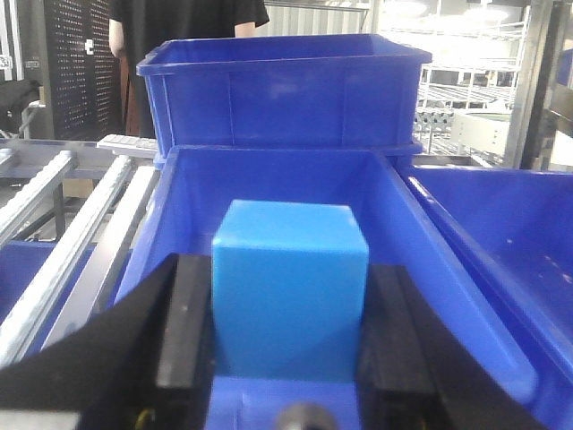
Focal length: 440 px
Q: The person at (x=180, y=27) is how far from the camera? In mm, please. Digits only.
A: 1559
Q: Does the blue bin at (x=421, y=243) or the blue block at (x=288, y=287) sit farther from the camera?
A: blue bin
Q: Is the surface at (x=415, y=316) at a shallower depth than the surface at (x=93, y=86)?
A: Yes
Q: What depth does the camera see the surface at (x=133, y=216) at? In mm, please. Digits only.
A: 799
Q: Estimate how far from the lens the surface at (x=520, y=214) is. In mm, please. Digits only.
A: 804
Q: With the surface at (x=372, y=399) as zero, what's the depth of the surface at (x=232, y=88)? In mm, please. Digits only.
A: 607
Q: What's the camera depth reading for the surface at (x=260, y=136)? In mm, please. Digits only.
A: 725
